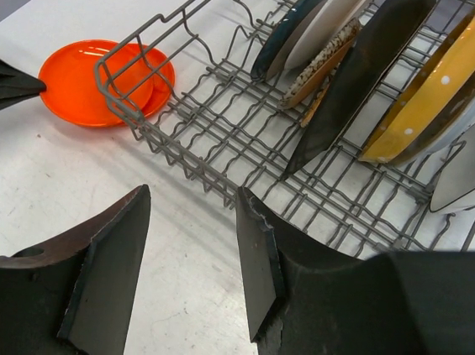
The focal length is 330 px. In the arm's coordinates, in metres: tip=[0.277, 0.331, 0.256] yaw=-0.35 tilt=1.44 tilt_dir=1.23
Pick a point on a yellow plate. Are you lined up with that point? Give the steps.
Yellow plate: at (450, 67)
Going straight down, the gripper lands at: (215, 288)
Error right in the image ≈ 0.195 m
Error up in the image ≈ 0.132 m
Image right, in the arm's axes = (cos(yaw), sin(yaw)) = (cos(-0.35), sin(-0.35)) = (0.939, -0.343)
Image up, in the arm's axes = (-sin(yaw), cos(yaw)) = (0.343, 0.939)
Move = error right × image right + error up × image up = 0.195 × (0.939, -0.343) + 0.132 × (0.343, 0.939) = (0.228, 0.057) m
Target = tip + move = (0.277, 0.331) + (0.228, 0.057) = (0.505, 0.388) m
Length of the move = √(0.228² + 0.057²) = 0.235 m
Lined up (within 0.02 m)? 0.235 ≥ 0.02, so no
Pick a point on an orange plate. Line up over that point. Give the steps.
Orange plate: at (72, 96)
Going straight down, the gripper lands at: (215, 288)
Error right in the image ≈ -0.188 m
Error up in the image ≈ 0.239 m
Image right, in the arm's axes = (cos(yaw), sin(yaw)) = (cos(-0.35), sin(-0.35)) = (0.939, -0.343)
Image up, in the arm's axes = (-sin(yaw), cos(yaw)) = (0.343, 0.939)
Move = error right × image right + error up × image up = -0.188 × (0.939, -0.343) + 0.239 × (0.343, 0.939) = (-0.095, 0.289) m
Target = tip + move = (0.277, 0.331) + (-0.095, 0.289) = (0.182, 0.620) m
Length of the move = √((-0.095)² + 0.289²) = 0.304 m
Lined up before the move (within 0.02 m)? 0.304 ≥ 0.02, so no
